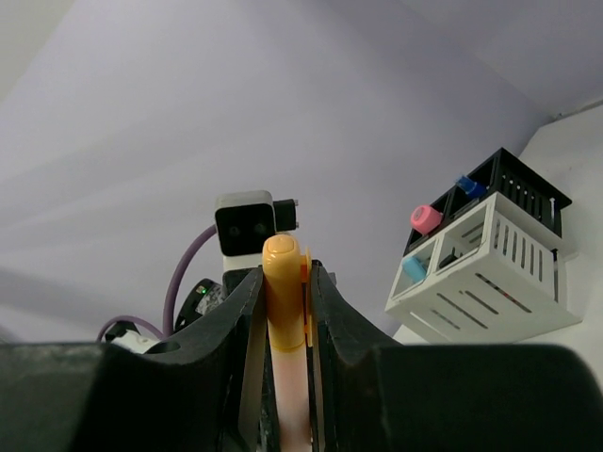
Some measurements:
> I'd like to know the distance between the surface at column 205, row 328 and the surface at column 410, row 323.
47.1cm.
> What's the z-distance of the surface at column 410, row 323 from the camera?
51.4cm.
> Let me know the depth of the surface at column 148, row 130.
72.9cm.
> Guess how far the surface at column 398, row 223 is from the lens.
76.8cm.
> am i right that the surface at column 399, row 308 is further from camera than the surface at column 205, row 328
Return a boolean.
True
